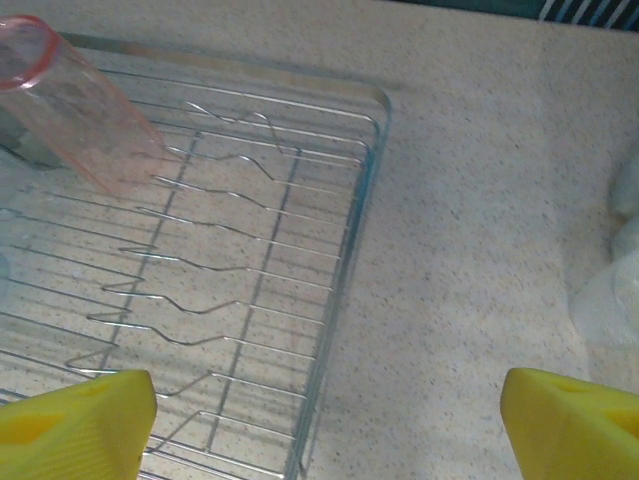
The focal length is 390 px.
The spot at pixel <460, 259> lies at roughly 0.366 metres from the camera.
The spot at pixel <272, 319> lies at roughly 0.356 metres from the camera.
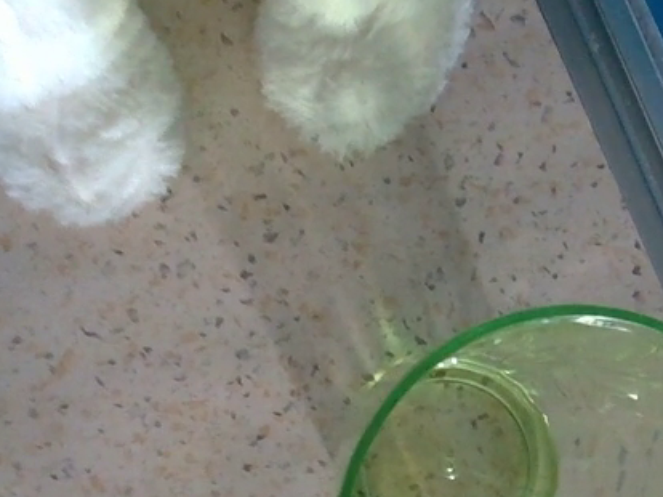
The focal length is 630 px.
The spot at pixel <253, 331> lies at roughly 0.169 metres from the camera.
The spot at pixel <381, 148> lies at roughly 0.180 metres from the camera.
